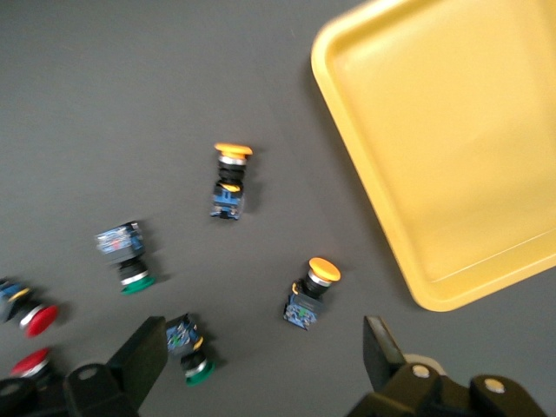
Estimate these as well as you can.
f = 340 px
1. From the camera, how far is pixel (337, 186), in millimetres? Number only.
385
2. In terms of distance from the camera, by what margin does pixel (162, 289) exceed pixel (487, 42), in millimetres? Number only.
66
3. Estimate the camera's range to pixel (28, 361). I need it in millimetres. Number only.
426
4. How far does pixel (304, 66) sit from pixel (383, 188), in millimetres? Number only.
160
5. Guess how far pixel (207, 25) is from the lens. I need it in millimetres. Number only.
351
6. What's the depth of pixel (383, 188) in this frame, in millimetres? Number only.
382
